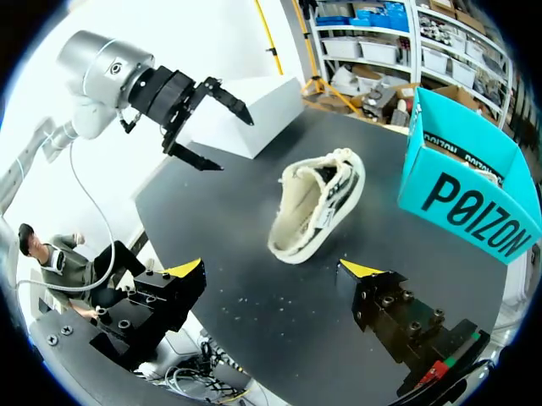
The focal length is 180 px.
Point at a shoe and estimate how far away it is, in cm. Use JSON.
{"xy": [323, 188], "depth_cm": 25.4}
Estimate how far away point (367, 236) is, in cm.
28.3
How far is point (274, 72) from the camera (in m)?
1.81
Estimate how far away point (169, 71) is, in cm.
15.7
